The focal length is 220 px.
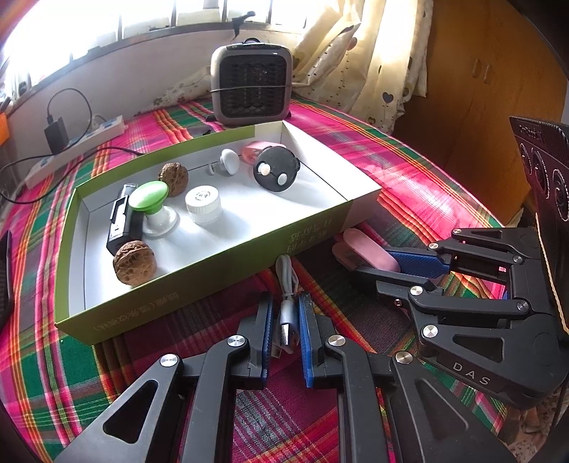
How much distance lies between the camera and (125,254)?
10.8 cm

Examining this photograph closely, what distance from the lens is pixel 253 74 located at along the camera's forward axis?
0.776ft

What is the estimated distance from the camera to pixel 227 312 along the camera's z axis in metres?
0.122

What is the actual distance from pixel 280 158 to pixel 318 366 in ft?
0.533

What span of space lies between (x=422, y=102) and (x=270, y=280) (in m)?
1.034

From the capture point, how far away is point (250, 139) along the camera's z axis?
0.221 m

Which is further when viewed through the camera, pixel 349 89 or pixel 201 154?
pixel 349 89

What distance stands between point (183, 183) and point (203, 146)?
0.050 m

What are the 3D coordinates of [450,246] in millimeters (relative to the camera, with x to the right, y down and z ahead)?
(107, 3, 112)

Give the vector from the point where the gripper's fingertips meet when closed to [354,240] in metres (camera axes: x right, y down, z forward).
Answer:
(0.045, -0.036, 0.005)

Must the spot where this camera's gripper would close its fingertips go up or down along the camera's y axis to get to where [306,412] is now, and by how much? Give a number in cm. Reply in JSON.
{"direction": "down", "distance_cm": 5.3}

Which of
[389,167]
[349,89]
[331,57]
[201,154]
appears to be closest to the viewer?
[201,154]

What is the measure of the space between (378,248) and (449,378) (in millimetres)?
108

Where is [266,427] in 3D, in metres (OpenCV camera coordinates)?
(-0.009, 0.093, 0.081)

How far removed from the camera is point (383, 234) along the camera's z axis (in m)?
0.175

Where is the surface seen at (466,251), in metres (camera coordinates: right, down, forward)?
(0.112, 0.006, 0.101)

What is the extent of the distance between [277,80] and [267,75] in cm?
1.7

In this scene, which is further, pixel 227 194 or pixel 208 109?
pixel 208 109

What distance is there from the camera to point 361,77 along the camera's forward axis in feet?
1.832

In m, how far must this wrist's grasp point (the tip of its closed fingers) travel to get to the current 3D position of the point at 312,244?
0.044

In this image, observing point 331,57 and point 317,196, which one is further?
point 331,57

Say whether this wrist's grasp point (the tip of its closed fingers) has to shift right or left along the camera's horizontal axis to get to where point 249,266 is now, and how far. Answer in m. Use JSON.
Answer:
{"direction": "left", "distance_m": 0.020}

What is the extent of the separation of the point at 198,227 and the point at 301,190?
9.7cm

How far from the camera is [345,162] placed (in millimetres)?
176

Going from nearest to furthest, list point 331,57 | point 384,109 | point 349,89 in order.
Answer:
point 331,57
point 349,89
point 384,109

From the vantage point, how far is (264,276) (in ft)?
0.456

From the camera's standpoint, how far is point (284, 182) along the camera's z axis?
18.1 centimetres
